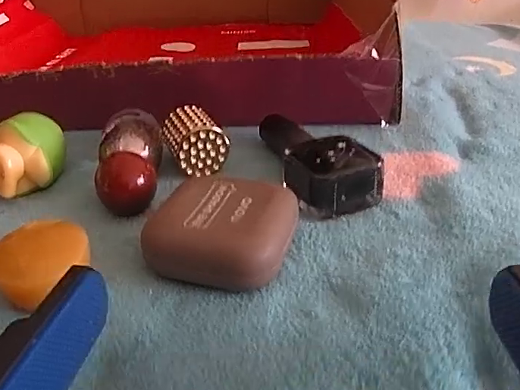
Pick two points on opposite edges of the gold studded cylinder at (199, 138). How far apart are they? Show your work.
Actual size ≈ 2.5 cm
Edge pixels: (173, 155), (219, 126)
Size in the image = sqrt((219 - 173)^2 + (155 - 126)^2) = 54 px
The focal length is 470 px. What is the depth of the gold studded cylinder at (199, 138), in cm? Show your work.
Distance from the camera = focal length * actual size / size in the image = 470 * 2.5 / 54 = 21.8 cm
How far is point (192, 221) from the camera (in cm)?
15.0
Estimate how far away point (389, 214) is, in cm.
18.4
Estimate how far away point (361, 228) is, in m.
0.175
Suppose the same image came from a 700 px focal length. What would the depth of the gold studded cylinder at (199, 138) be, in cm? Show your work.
Distance from the camera = focal length * actual size / size in the image = 700 * 2.5 / 54 = 32.4 cm
